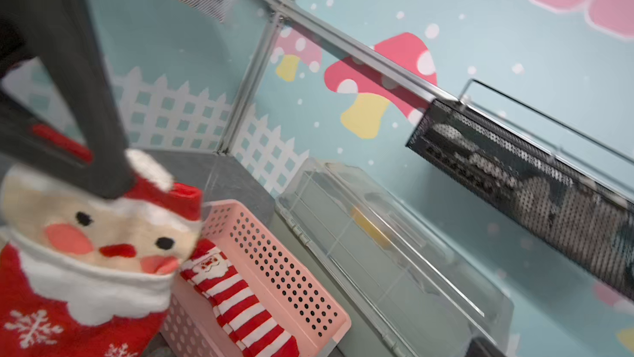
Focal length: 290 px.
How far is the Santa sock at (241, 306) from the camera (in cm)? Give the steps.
Physical size ≈ 6.9 cm
Edge pixels: (220, 325), (255, 295)
Size in the image = √((255 − 220)² + (325 − 295)²) = 46 px
Distance from the camera = focal length × physical size / size in the image = 290 × 6.9 / 46 = 43.5 cm
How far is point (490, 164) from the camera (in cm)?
43.7
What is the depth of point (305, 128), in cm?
80.2
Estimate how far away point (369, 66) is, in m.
0.696
